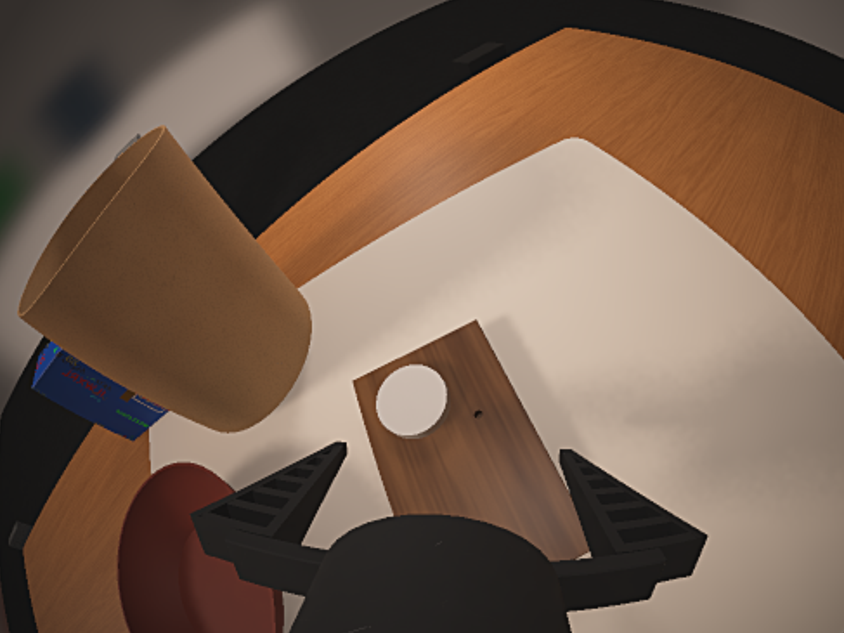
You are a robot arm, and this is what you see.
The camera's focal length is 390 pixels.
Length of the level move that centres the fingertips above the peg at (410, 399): 4 cm
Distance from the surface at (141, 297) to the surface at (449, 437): 16 cm
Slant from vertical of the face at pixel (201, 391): 1°
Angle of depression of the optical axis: 52°
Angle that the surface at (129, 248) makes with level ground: 90°
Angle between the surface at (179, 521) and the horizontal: 44°
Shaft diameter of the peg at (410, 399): 4 cm
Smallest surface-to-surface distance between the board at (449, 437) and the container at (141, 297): 5 cm
